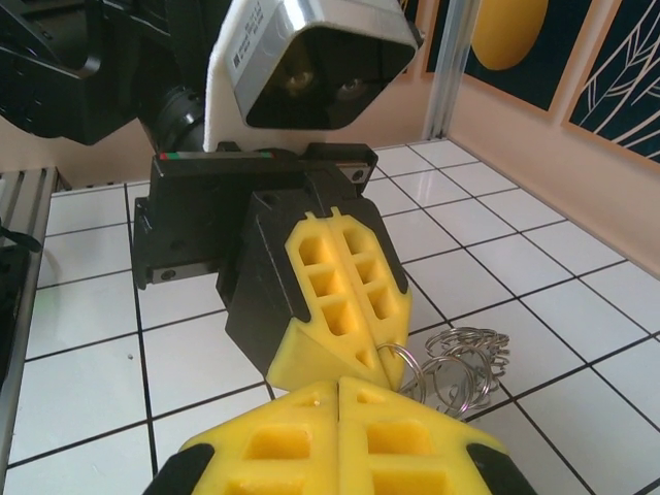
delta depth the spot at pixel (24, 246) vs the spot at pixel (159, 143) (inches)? Looks like 11.1 in.
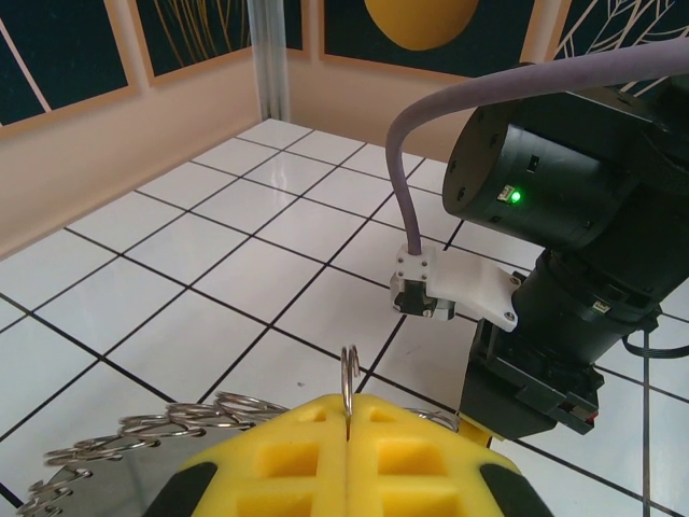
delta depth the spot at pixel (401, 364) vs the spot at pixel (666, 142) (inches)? Looks like 7.7 in.
